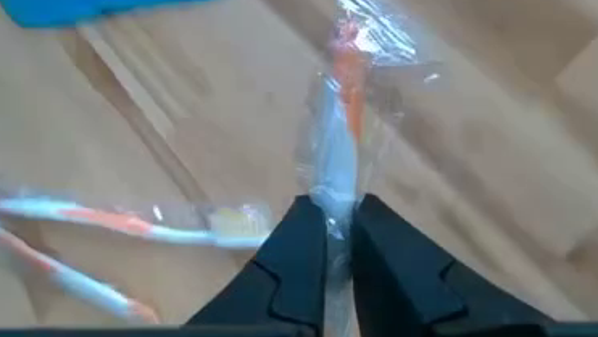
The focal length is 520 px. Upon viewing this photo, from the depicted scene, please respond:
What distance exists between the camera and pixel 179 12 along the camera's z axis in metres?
0.274

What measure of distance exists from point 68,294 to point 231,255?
10.2cm

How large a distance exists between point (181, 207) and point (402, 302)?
0.209 m

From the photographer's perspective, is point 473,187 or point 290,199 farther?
point 290,199

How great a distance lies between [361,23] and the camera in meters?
0.235

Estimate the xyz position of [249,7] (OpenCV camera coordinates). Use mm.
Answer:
(-25, -82, 258)

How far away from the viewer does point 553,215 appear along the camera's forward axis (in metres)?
0.201

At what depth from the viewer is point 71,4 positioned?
0.304 m

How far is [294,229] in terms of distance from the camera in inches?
3.43

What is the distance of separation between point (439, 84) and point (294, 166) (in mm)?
74

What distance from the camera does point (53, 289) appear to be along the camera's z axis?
289 millimetres

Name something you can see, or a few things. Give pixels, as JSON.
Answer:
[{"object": "wrapped toothbrush", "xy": [345, 133]}]

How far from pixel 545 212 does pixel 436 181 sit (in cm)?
4.2

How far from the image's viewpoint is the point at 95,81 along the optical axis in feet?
0.958

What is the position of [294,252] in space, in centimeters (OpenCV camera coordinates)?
(-0.1, 1.2, 7.8)

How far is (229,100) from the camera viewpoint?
0.847 ft

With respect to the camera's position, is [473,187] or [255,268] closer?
[255,268]

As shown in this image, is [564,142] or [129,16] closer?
[564,142]
